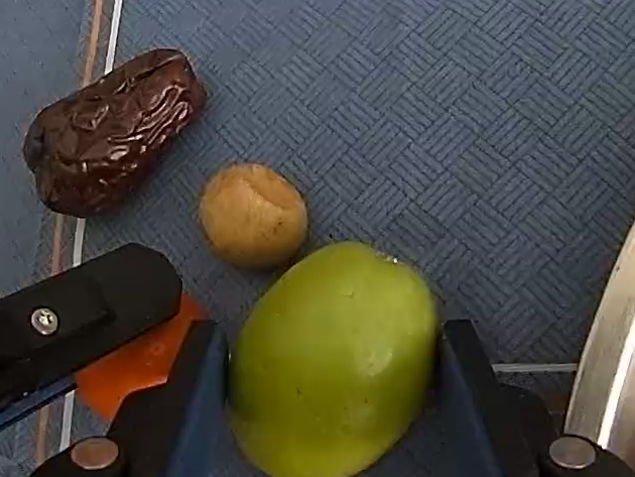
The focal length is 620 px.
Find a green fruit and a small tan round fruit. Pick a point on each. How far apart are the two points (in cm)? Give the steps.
Green fruit: at (334, 364), depth ~ 10.4 cm
Small tan round fruit: at (253, 215), depth ~ 13.8 cm
Offset in the image plane ~ 3.0 cm
Depth offset = 13.8 - 10.4 = 3.4 cm
Distance = sqrt(offset in the image plane**2 + depth offset**2) = sqrt(3.0**2 + 3.4**2) = 4.5 cm
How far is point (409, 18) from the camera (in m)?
0.157
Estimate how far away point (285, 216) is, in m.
0.140
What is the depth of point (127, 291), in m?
0.125
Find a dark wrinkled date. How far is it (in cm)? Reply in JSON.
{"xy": [112, 142], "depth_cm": 15.5}
